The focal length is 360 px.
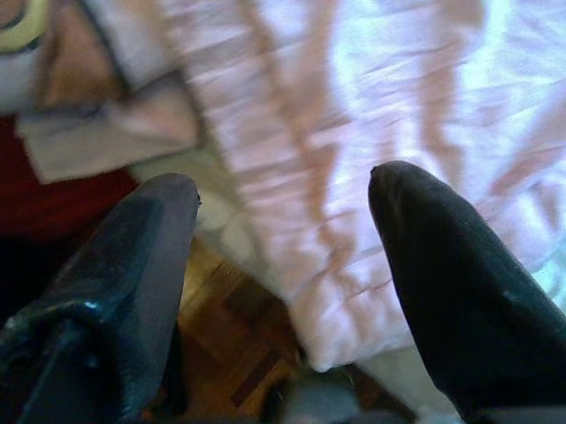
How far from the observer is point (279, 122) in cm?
23.6

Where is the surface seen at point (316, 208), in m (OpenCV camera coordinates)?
(0.025, -0.001, 0.249)

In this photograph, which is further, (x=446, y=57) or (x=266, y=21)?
(x=446, y=57)

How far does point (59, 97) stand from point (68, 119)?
34 millimetres

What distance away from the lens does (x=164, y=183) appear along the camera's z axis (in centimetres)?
8.5

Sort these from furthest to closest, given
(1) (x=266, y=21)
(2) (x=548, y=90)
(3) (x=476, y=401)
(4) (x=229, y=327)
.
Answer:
(4) (x=229, y=327) → (2) (x=548, y=90) → (1) (x=266, y=21) → (3) (x=476, y=401)

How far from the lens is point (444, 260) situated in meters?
0.067

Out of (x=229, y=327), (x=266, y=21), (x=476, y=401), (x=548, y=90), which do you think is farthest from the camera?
(x=229, y=327)

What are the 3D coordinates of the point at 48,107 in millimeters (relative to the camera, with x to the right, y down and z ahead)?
(-171, -76, 260)

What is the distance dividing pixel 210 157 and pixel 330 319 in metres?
0.149

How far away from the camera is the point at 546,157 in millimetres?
239

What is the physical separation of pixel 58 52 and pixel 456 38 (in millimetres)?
260

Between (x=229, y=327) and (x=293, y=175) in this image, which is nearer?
(x=293, y=175)

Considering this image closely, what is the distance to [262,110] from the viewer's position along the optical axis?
234 mm

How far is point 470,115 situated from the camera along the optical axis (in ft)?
0.791

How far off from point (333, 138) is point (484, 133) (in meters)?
0.104

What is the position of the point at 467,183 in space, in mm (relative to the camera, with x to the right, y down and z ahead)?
(128, -18, 240)

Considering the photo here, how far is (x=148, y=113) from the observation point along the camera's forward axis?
257 mm

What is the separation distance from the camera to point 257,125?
0.239 meters

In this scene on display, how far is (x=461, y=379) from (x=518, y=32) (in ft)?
0.869

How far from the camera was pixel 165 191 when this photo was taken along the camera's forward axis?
81 mm

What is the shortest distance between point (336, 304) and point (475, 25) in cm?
21.6
